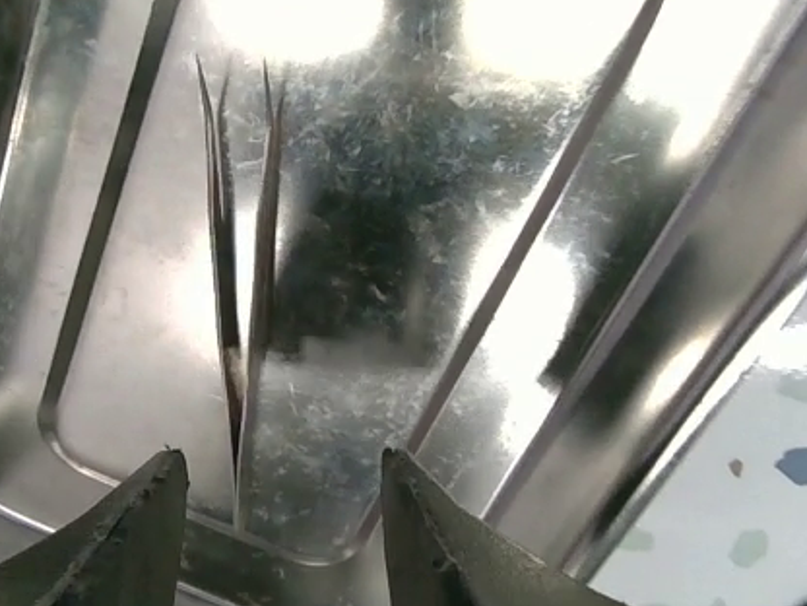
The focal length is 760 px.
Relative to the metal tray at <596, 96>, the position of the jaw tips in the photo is lower.
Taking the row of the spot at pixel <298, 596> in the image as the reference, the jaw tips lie above it.
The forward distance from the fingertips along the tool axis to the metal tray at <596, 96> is 0.058 m.
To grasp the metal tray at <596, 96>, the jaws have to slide right.
